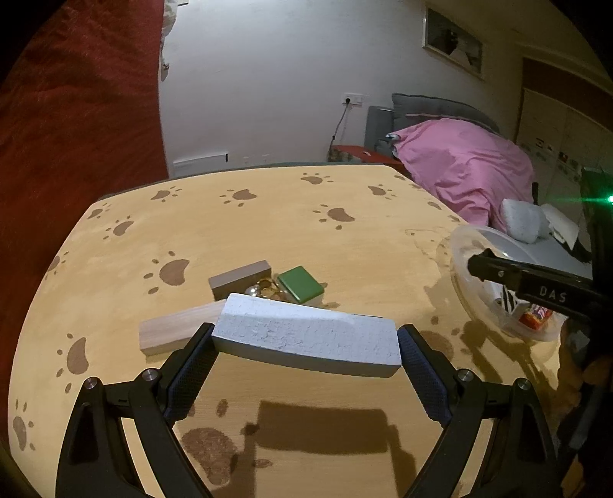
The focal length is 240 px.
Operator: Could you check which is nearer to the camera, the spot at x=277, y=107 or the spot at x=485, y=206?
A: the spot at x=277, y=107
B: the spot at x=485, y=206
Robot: B
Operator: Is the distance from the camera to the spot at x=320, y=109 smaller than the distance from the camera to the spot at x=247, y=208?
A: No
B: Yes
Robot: A
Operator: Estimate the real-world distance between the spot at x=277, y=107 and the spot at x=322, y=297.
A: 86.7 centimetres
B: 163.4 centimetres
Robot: B
